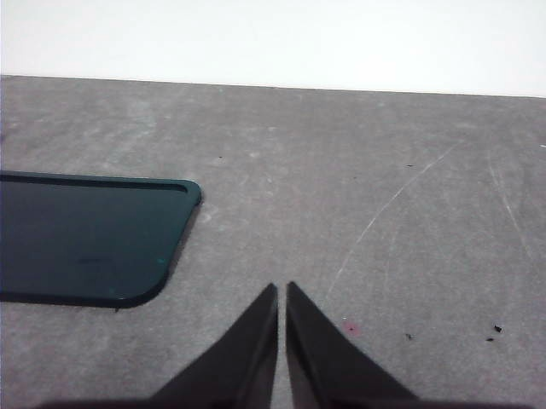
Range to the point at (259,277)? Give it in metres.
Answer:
Close to 0.291 metres.
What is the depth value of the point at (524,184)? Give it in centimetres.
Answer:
I'd estimate 42.1 centimetres.
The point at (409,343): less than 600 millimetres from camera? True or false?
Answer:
true
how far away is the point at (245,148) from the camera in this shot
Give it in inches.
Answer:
Somewhere near 18.8 inches.
